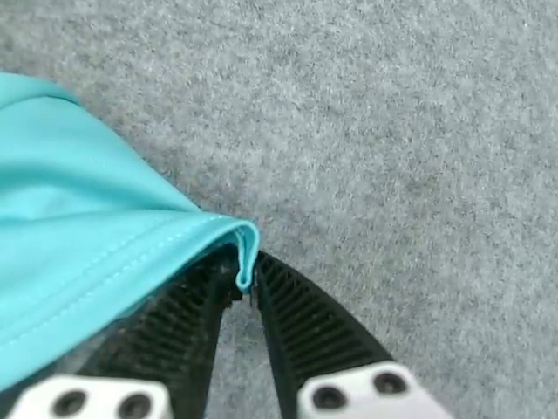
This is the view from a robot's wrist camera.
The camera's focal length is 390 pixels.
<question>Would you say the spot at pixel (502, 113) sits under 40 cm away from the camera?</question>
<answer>Yes</answer>
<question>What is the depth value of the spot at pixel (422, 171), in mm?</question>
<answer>About 195 mm from the camera.</answer>
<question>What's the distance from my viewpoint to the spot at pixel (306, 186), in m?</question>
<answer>That's 0.173 m.</answer>
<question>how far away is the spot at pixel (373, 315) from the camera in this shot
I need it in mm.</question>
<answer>176 mm.</answer>
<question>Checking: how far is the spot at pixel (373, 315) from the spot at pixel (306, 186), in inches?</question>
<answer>It comes to 2.5 in.</answer>
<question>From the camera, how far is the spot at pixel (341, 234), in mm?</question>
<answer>Somewhere near 176 mm.</answer>
